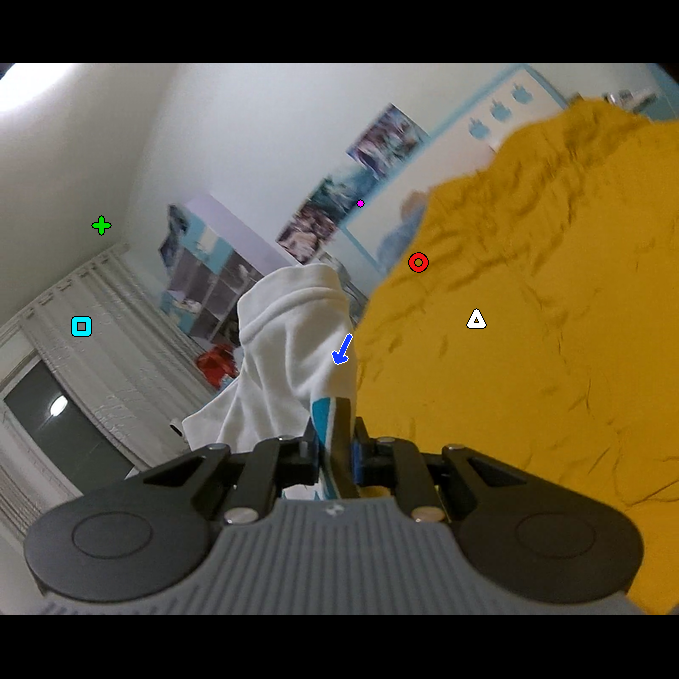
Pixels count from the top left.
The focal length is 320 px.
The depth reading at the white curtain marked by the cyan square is 7.3 ft.
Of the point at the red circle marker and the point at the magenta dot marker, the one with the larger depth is the point at the magenta dot marker.
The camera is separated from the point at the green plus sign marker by 7.7 ft.
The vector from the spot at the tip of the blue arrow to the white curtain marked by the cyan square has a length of 10.3 ft.
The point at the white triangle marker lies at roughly 2.2 ft from the camera.
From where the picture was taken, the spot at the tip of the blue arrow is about 0.5 ft away.
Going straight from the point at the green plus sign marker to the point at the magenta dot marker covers 8.3 ft.
